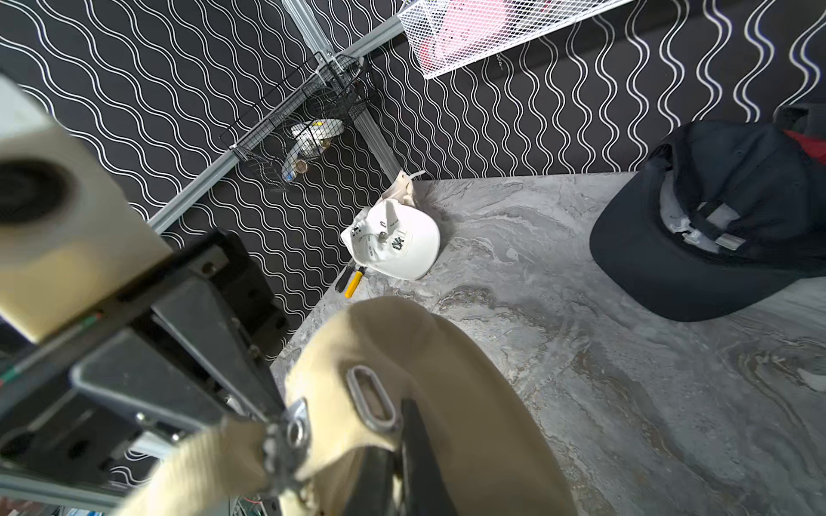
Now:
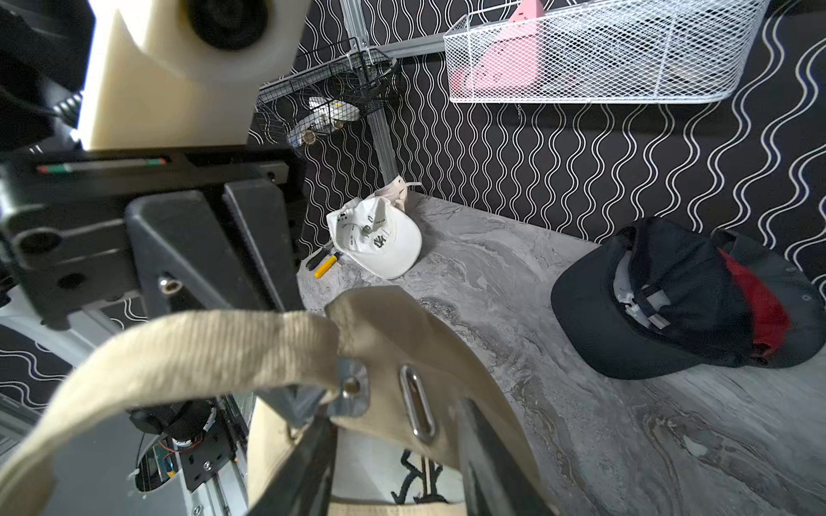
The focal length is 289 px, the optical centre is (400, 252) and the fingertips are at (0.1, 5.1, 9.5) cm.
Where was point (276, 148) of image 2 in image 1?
[203, 239]
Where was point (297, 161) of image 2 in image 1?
[227, 240]
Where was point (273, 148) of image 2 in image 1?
[199, 241]
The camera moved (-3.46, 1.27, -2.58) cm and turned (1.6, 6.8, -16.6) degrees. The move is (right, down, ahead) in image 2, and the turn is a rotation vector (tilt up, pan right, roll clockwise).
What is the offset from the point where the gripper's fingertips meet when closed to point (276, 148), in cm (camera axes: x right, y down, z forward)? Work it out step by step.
In image 1: (203, 239)
Lens distortion: small
With the camera's turn undone = (203, 239) rotated by (-1.6, -6.8, 16.6) degrees = (162, 180)
Disparity in x = 162 − 276 = -114 px
Pixels from centre = 162 − 400 = -238 px
Depth = (focal length × move right − pixels from centre × move ahead) / disparity = (289 × (-3.46) − (-238) × (-2.58)) / (-114) = (-999.94 − 614.04) / (-114) = -1613.98 / (-114) = 14.2 cm
Right of the camera ≈ -6.1 cm
Down from the camera ≈ -4.7 cm
Offset = (right, down, depth) − fingertips = (-6.1, -4.7, 14.2) − (0.1, 5.1, 9.5) = (-6.2, -9.8, 4.7) cm
Between the fingers? no
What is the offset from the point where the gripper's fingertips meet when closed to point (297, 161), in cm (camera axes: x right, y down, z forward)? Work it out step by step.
In image 1: (227, 240)
Lens distortion: small
With the camera's turn undone = (227, 240) rotated by (-1.6, -6.8, 16.6) degrees = (188, 189)
Disparity in x = 188 − 297 = -109 px
Pixels from centre = 188 − 400 = -212 px
Depth = (focal length × move right − pixels from centre × move ahead) / disparity = (289 × (-3.46) − (-212) × (-2.58)) / (-109) = (-999.94 − 546.96) / (-109) = -1546.9 / (-109) = 14.2 cm
Right of the camera ≈ -5.1 cm
Down from the camera ≈ -4.2 cm
Offset = (right, down, depth) − fingertips = (-5.1, -4.2, 14.2) − (0.1, 5.1, 9.5) = (-5.2, -9.3, 4.7) cm
Between the fingers? no
